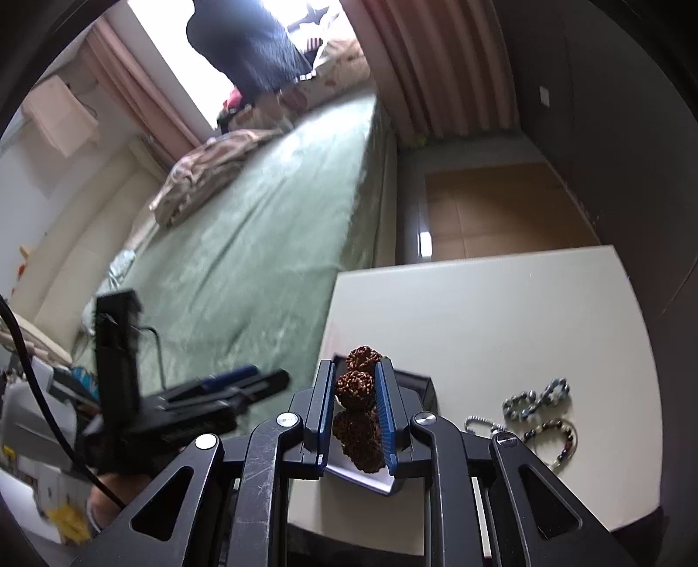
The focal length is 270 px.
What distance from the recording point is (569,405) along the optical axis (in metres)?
0.193

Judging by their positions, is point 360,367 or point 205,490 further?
point 360,367

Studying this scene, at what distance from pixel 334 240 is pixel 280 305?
0.512ft

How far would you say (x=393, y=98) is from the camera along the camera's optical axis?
1.125 m

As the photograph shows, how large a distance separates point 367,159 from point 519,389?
71.4cm

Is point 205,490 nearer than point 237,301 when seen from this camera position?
Yes

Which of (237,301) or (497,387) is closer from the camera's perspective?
(497,387)

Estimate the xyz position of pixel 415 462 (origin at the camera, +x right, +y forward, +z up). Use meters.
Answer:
(0.018, 0.067, -0.047)

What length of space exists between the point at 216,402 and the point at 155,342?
0.598m

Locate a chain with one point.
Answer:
[537, 401]

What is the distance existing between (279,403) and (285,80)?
1455mm

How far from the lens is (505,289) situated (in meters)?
0.297

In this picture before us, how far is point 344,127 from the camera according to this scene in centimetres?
87.8

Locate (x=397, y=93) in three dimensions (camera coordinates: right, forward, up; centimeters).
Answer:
(24.0, 110.1, 110.0)

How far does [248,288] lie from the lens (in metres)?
0.497

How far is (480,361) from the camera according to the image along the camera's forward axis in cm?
26.5

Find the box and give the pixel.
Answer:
[415, 384]

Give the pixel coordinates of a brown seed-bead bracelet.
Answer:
(354, 384)

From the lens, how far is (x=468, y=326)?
294 mm

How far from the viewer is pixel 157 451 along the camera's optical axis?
0.351ft
